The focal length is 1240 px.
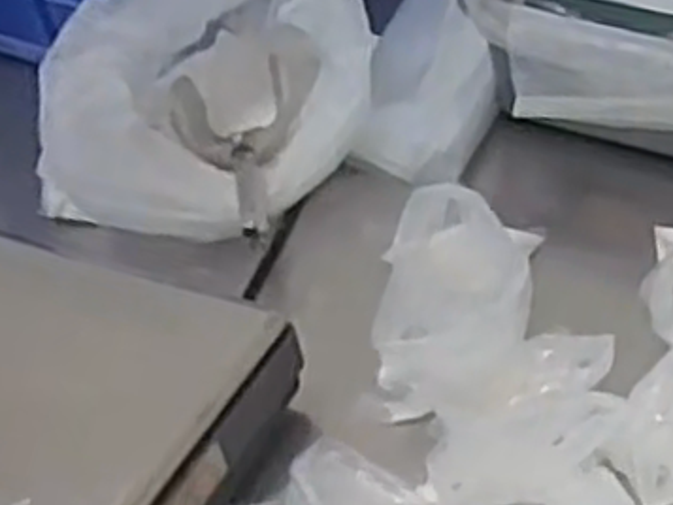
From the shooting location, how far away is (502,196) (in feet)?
3.332

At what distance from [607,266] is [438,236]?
0.244 metres

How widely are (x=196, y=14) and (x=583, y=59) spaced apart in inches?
11.83

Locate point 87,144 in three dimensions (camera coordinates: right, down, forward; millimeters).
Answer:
(-159, -71, 876)

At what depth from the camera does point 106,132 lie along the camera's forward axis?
875 mm

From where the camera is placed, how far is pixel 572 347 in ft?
2.513

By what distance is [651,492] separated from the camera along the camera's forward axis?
69.0cm

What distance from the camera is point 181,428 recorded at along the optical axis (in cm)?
70.9

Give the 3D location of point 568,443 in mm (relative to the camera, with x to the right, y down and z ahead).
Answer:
(135, 112, 711)

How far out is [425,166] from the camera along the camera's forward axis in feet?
3.110

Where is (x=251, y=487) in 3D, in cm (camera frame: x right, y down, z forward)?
(-5.0, 14.5, 78.4)

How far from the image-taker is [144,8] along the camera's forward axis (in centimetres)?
95.3

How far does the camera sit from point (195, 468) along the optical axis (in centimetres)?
71.6

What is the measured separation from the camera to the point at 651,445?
0.697m

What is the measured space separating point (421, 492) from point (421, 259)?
0.163m

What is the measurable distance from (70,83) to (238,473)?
287 mm
